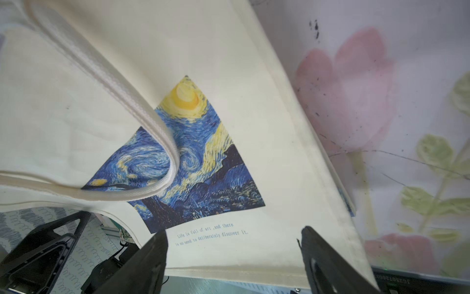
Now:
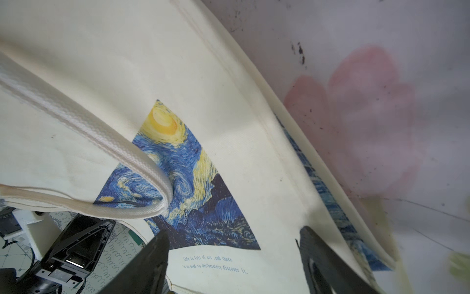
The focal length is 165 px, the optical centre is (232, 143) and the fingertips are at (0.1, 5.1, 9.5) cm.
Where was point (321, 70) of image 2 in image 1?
[330, 45]
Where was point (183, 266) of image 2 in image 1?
[176, 244]
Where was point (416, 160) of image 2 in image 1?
[390, 118]
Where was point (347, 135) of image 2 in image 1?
[343, 100]
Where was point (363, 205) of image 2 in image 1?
[348, 159]
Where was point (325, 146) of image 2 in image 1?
[325, 110]
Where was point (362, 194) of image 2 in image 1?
[349, 149]
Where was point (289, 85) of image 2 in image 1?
[303, 56]
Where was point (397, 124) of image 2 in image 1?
[380, 90]
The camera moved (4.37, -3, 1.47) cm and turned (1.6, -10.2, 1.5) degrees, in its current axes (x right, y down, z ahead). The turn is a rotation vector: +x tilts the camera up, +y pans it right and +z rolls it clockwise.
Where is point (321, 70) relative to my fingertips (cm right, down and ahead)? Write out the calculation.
Same point in image 1: (330, 45)
Lens distortion: small
With the camera's turn undone = (330, 45) rotated by (-1.6, 10.2, -1.5) degrees = (370, 35)
Parallax in x = 370 - 321 = 49 px
Pixels from centre = 370 - 232 = 138 px
Depth = (focal length * move right - pixels from centre * move ahead) / parallax = (165 * 4.37 - 138 * 1.47) / 49 = (721.05 - 202.86) / 49 = 518.19 / 49 = 10.6 cm
Right of the camera: about 5.7 cm
Down from the camera: about -4.4 cm
From the fingertips = (right, down, depth) - fingertips = (5.7, -4.4, 10.6) - (0.1, 5.1, 9.5) = (5.6, -9.5, 1.1) cm
Would the fingertips close on that exact spot? no
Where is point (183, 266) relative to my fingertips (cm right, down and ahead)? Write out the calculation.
Same point in image 1: (176, 244)
Lens distortion: small
With the camera's turn undone = (176, 244) rotated by (-1.6, 10.2, -1.5) degrees = (209, 247)
Parallax in x = 209 - 183 = 26 px
Pixels from centre = 209 - 232 = -23 px
Depth = (focal length * move right - pixels from centre * move ahead) / parallax = (165 * 4.37 - (-23) * 1.47) / 26 = (721.05 - (-33.81)) / 26 = 754.86 / 26 = 29.0 cm
Right of the camera: about -8.7 cm
Down from the camera: about 20.1 cm
From the fingertips = (right, down, depth) - fingertips = (-8.7, 20.1, 29.0) - (0.1, 5.1, 9.5) = (-8.8, 15.0, 19.5) cm
Would the fingertips close on that exact spot? no
